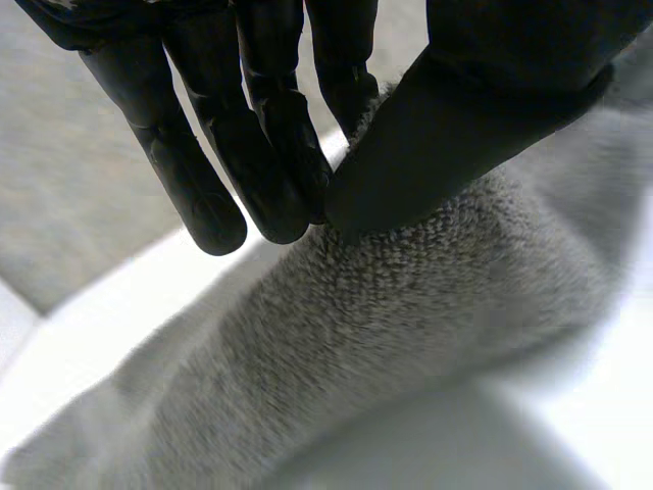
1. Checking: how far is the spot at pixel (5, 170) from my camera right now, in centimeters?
63.1 centimeters
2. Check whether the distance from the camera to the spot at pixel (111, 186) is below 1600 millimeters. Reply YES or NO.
YES
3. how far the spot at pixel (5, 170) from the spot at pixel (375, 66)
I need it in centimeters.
66.1 centimeters
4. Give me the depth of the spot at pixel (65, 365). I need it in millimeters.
452 millimeters
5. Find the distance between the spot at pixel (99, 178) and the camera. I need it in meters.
0.676 meters
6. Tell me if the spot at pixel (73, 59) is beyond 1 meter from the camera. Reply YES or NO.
NO
